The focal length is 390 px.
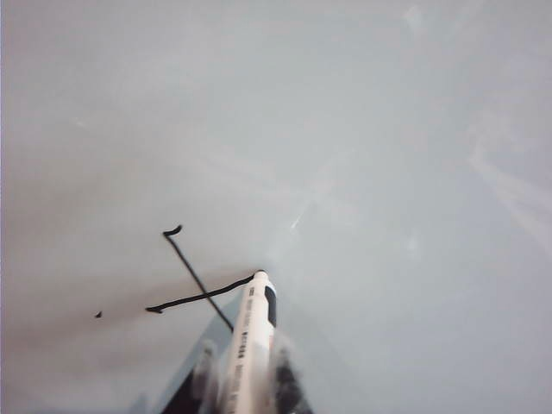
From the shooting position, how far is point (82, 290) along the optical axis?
0.731 ft

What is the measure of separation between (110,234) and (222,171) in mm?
71

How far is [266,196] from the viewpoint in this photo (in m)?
0.18

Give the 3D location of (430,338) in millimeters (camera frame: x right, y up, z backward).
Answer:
(70, -62, -184)

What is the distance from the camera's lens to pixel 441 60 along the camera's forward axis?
161 millimetres

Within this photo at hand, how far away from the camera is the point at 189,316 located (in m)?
0.21

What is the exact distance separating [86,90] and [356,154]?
5.20 inches

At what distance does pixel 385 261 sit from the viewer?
176 mm

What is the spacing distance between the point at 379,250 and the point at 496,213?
0.169 feet

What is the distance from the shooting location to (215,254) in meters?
0.19

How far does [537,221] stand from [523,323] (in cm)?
4.5

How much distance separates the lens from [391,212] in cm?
17.6

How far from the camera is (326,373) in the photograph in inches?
8.07

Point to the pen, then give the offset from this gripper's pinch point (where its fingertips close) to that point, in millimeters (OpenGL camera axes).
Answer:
[252, 341], offset (1, -1, -14)

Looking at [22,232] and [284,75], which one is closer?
[284,75]

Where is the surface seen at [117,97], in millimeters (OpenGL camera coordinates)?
(-78, 52, -187)

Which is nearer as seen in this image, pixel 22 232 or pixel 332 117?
pixel 332 117
